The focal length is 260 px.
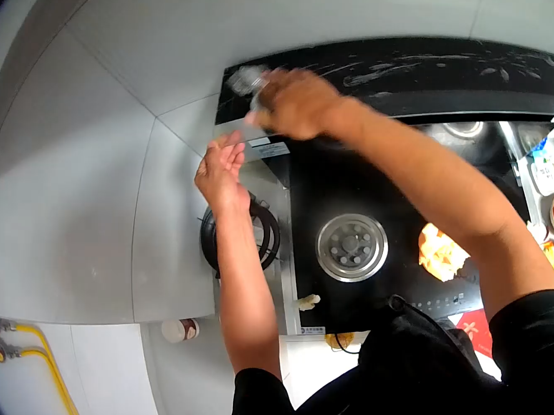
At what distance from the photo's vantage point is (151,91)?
0.589 meters

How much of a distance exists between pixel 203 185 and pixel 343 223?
0.468 m

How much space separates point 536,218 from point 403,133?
82.8 cm

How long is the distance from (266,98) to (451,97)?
300 millimetres

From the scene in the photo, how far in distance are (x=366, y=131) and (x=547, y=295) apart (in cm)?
26.5

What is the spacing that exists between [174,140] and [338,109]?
0.565m

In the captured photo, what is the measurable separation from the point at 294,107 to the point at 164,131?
1.622 ft

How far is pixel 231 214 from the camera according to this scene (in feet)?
1.283

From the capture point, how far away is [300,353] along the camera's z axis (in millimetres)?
1407

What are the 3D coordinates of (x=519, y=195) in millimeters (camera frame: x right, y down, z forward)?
(847, -44, 603)

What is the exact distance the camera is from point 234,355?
375 millimetres

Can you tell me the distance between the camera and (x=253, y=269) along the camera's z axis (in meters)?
0.393

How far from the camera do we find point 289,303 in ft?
2.545

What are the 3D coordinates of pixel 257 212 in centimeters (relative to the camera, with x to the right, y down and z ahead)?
(-6.2, 1.4, 80.0)

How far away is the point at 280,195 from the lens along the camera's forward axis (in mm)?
889

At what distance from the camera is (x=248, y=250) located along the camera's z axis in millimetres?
396

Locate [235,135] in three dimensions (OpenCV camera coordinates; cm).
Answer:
(-7.4, -12.1, 42.4)

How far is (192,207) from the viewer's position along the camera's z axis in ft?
2.584
